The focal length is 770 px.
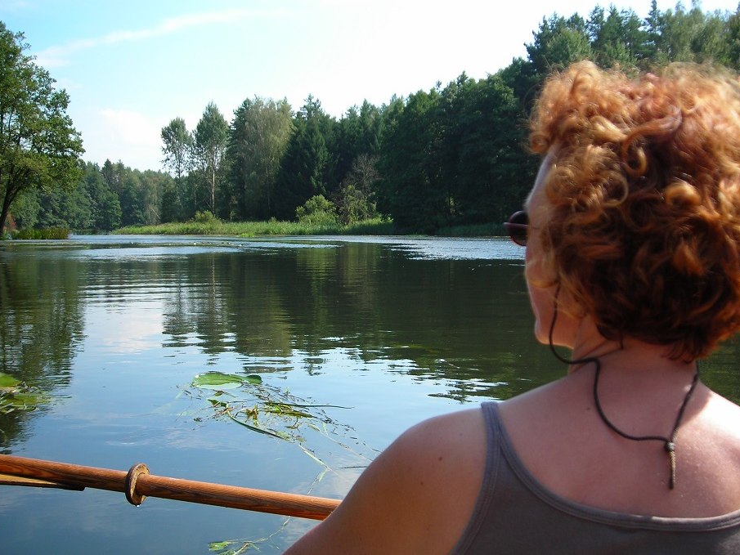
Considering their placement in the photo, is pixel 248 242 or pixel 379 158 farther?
pixel 379 158

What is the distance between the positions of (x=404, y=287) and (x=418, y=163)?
157 ft

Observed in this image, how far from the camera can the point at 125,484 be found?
2.25 meters

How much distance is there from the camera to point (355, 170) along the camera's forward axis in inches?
3033

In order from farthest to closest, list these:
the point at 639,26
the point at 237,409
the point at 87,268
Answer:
1. the point at 639,26
2. the point at 87,268
3. the point at 237,409

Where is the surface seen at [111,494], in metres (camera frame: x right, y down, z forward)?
(-1.33, 1.12, 4.01)

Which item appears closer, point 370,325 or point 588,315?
point 588,315

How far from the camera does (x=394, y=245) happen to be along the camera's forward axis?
33895mm

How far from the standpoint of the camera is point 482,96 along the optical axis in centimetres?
5381

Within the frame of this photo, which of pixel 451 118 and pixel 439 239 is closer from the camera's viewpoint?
pixel 439 239

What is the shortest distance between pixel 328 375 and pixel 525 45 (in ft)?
174

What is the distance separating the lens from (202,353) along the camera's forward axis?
7507mm

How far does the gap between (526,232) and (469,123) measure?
5541 centimetres

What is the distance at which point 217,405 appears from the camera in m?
5.55

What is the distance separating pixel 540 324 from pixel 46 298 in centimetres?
1230

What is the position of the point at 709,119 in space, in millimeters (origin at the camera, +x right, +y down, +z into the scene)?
(429, -200, 972)

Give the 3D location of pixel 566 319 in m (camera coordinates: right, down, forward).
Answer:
(0.28, 0.06, 1.11)

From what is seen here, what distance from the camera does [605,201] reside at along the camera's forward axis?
944 millimetres

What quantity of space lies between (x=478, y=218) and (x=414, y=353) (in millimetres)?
48783

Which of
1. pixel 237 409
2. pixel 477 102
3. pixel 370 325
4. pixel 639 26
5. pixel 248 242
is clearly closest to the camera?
pixel 237 409

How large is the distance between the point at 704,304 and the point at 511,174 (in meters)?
52.2

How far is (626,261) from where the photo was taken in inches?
37.5

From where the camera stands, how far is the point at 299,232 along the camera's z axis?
58.8m
